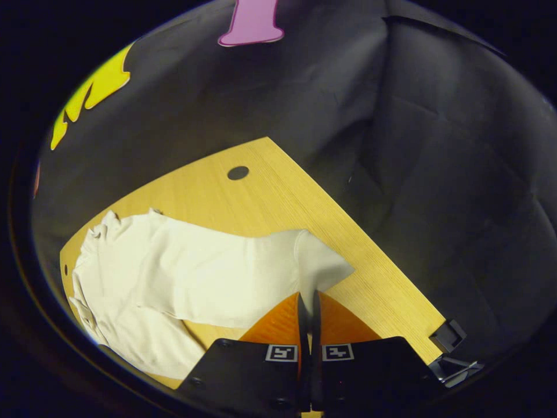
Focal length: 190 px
Input: What's the z-distance of the wooden table @ 284,197 from the camera? Roughly is fine. Answer in a sentence.
Output: Along the camera's viewing axis, the wooden table @ 284,197 is 38 centimetres out.
Input: i need the depth for the spot at pixel 222,254
Roughly is fine. Answer in a sentence.
Output: The camera is separated from the spot at pixel 222,254 by 30 centimetres.
Input: How far does the wooden table @ 284,197 sit from the spot at pixel 222,254? Roughly is fine. Answer in a sentence.
Output: The 3D distance between the spot at pixel 222,254 and the wooden table @ 284,197 comes to 18 centimetres.
Input: Find the depth of the spot at pixel 290,151. Roughly is fine. Answer in a sentence.
Output: The spot at pixel 290,151 lies at roughly 64 centimetres from the camera.
Input: Is the spot at pixel 331,211 in excess of 26 centimetres from the lens? Return a boolean.
Output: true
Input: I'd like to know the distance between the spot at pixel 278,260 and the spot at pixel 290,151. Roughly is fine. Answer in a sentence.
Output: A straight line from the spot at pixel 278,260 to the spot at pixel 290,151 would be 49 centimetres long.
Input: Please determine how far apart the spot at pixel 437,204 and the spot at pixel 331,211 are. Roughly is fine. Answer in a sentence.
Output: The direct distance between the spot at pixel 437,204 and the spot at pixel 331,211 works out to 40 centimetres.
Input: Say the depth of the spot at pixel 431,329. Roughly is fine. Answer in a sentence.
Output: The camera depth at the spot at pixel 431,329 is 16 centimetres.
